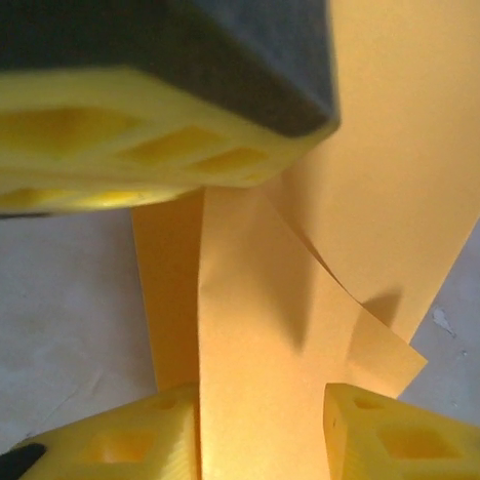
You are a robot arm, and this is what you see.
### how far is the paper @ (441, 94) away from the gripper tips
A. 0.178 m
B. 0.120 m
B.

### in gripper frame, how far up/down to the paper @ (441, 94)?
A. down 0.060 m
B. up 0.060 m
B.

